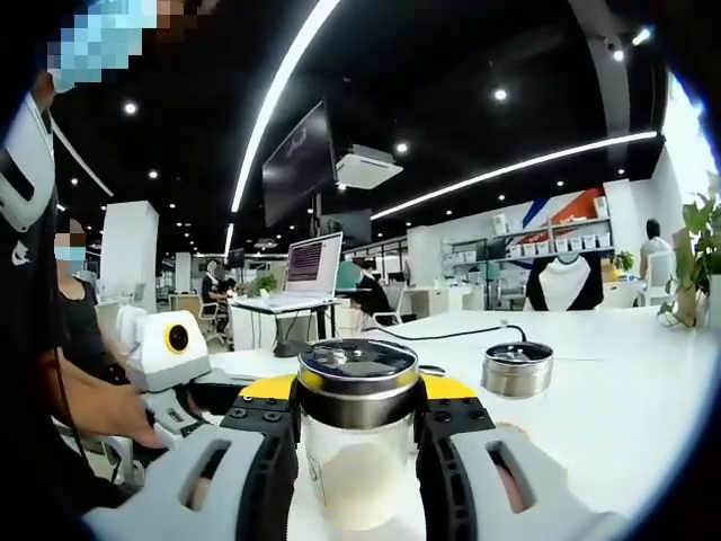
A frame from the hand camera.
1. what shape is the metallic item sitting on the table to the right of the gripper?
round, like a short cylinder
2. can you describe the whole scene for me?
a gripper with black and yellow fingers is holding a clear jar with a metallic rim over a white table in a big open office. there's a laptop on a stand, some people around, shelves along the far wall and a plant on the right. the ceiling is black with long strips of white light.
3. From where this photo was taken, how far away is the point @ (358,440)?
0.08 metres
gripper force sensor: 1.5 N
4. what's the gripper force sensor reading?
1.5 N
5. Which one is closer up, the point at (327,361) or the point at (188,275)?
the point at (327,361)
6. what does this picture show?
it's a wide fisheye view of a gripper holding a jar at a white table in a busy office.
